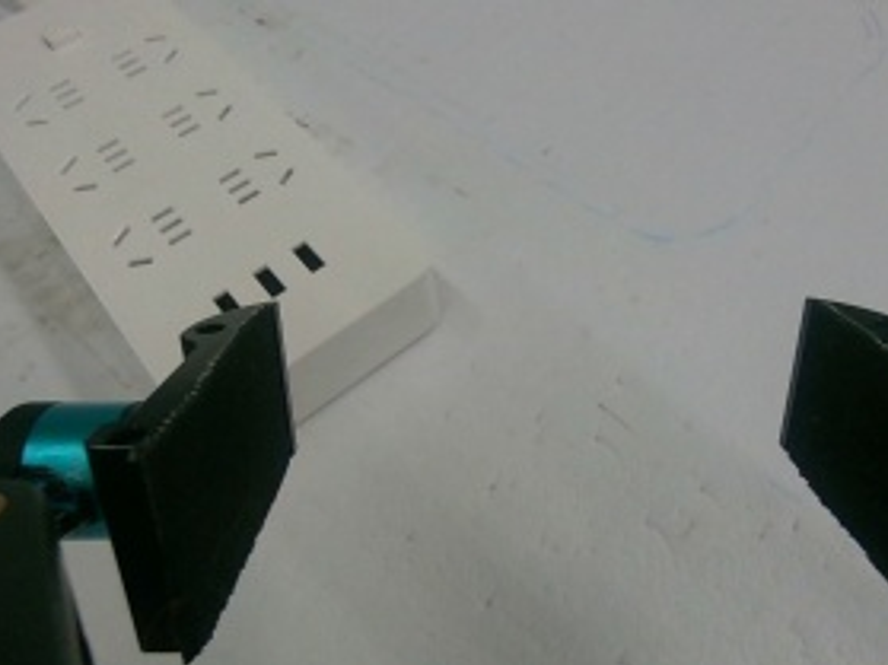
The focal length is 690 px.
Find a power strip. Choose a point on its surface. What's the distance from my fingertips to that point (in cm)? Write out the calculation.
Where the fingertips would meet: at (537, 421), depth: about 11.2 cm
Power strip: at (198, 205), depth: about 22.4 cm
Forward = object depth - fingertip depth = 22.4 - 11.2 = 11.2 cm
Right of the fingertips: about -10.1 cm
Down from the fingertips: about -6.4 cm
Straight-line distance = sqrt(forward^2 + right^2 + down^2) = sqrt(11.2^2 + (-10.1)^2 + (-6.4)^2) = 16.4 cm
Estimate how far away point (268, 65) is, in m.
0.30
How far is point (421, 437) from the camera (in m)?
0.21
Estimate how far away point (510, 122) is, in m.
0.28
